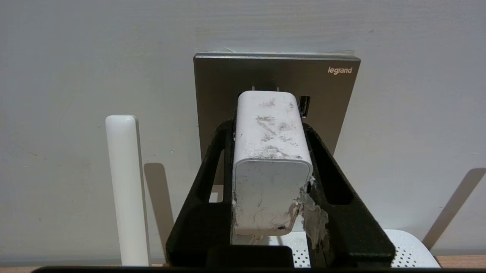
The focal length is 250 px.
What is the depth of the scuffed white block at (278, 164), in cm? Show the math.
Physical span ≈ 3.1 cm
Edge pixels: (233, 162), (312, 166)
Span in the image = √((312 − 233)² + (166 − 162)²) = 79 px
Depth = focal length × physical span / span in the image = 250 × 3.1 / 79 = 9.8 cm
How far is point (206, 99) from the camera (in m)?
0.133
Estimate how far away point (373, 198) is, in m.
0.191
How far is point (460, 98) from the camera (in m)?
0.150
